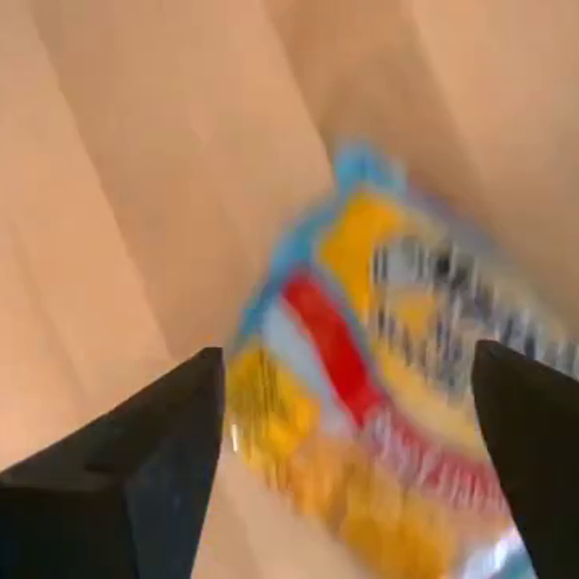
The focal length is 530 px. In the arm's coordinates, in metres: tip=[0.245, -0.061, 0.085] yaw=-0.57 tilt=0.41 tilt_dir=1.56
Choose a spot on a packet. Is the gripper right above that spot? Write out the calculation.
Packet: at (393, 287)
Where the gripper would land: (369, 346)
Offset right in the image ≈ 0.007 m
Offset up in the image ≈ 0.019 m
Image right, in the arm's axes = (cos(yaw), sin(yaw)) = (cos(-0.57), sin(-0.57)) = (0.842, -0.540)
Image up, in the arm's axes = (-sin(yaw), cos(yaw)) = (0.540, 0.842)
Move = offset right * image right + offset up * image up = 0.007 * (0.842, -0.540) + 0.019 * (0.540, 0.842) = (0.016, 0.012) m
New position = tip + move = (0.245, -0.061) + (0.016, 0.012) = (0.261, -0.049) m
Length of the move = sqrt(0.016^2 + 0.012^2) = 0.02000 m
Lined up (within 0.02 m)? 0.02000 >= 0.02, so no
